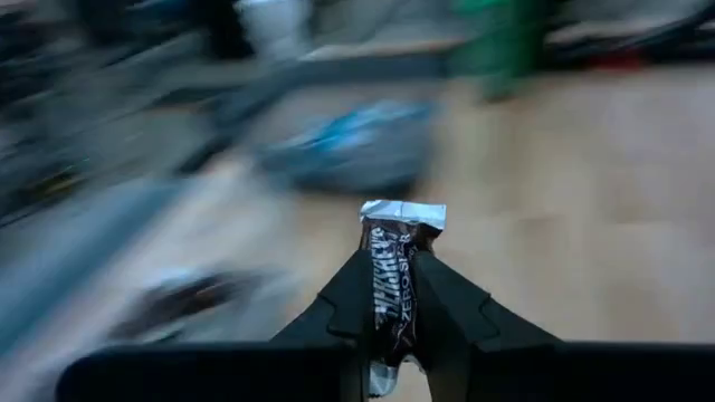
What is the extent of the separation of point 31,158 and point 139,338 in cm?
326.5

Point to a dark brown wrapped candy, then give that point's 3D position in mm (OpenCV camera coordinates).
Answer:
(390, 284), at (8, 20, 92)

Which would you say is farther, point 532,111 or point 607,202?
point 532,111

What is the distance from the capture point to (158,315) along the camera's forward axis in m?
0.226

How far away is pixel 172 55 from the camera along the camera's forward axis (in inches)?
159.15

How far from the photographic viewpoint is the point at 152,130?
2.788 metres

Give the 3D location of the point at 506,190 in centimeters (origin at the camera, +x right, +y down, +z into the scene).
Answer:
(12.1, -1.2, 30.0)

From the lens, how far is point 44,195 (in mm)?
2181

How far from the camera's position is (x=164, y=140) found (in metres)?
2.592

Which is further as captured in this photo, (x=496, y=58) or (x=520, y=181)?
(x=496, y=58)

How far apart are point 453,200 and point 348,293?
0.792 feet

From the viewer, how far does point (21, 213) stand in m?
2.061

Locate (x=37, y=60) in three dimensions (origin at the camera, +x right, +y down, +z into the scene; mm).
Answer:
(-2735, -1215, 3033)

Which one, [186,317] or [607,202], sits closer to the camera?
[186,317]

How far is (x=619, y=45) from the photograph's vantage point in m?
0.424

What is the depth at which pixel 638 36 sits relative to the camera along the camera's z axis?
427 mm

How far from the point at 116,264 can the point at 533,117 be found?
0.428m

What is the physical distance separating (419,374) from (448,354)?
0.140 m
